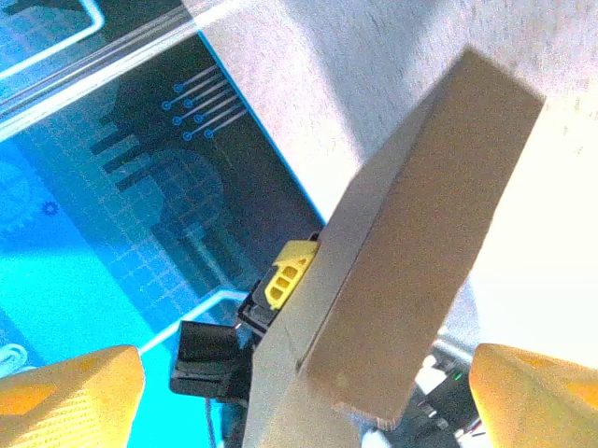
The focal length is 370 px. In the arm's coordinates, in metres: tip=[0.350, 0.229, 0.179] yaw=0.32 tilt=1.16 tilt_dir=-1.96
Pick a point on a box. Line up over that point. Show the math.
Box: at (411, 243)
Where the gripper would land: right of the image
Error right in the image ~ -0.012 m
Error up in the image ~ -0.028 m
Image right, in the arm's axes = (cos(yaw), sin(yaw)) = (cos(0.32), sin(0.32)) = (0.949, 0.315)
Image up, in the arm's axes = (-sin(yaw), cos(yaw)) = (-0.315, 0.949)
Move = error right * image right + error up * image up = -0.012 * (0.949, 0.315) + (-0.028) * (-0.315, 0.949) = (-0.003, -0.030) m
Target = tip + move = (0.350, 0.229) + (-0.003, -0.030) = (0.347, 0.199) m
Length of the move = sqrt((-0.003)**2 + (-0.030)**2) = 0.030 m
Lined up before moving (within 0.02 m)? 0.030 >= 0.02, so no
